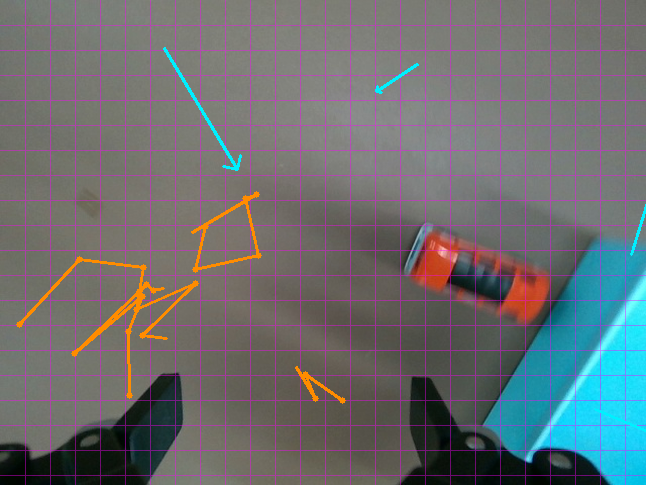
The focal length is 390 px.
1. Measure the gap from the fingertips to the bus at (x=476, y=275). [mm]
218 mm
